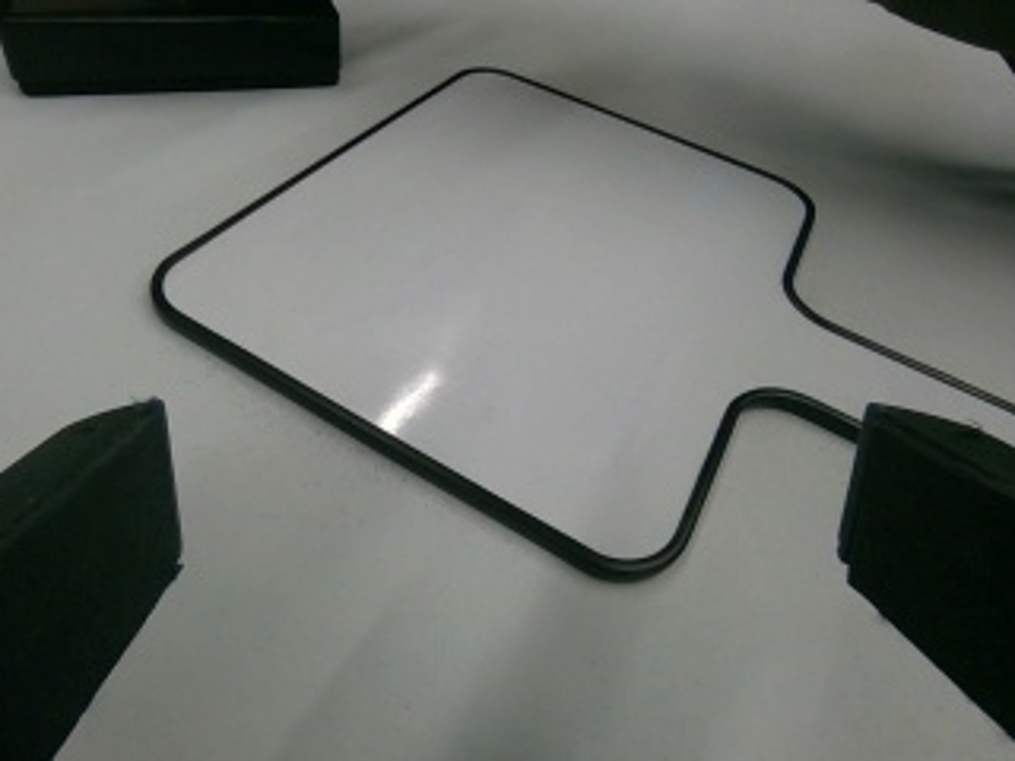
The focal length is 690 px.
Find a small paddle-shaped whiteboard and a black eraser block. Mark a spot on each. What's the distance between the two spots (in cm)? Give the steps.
Small paddle-shaped whiteboard: pixel (496, 286), depth ≈ 21.6 cm
Black eraser block: pixel (84, 45), depth ≈ 25.7 cm
Offset in the image plane ≈ 18.0 cm
Depth offset = 25.7 − 21.6 = 4.1 cm
Straight-line distance = √(offset in the image plane² + depth offset²) = √(18.0² + 4.1²) = 18.5 cm
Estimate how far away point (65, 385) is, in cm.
17.6
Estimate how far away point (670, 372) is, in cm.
20.1
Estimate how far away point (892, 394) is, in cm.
20.5
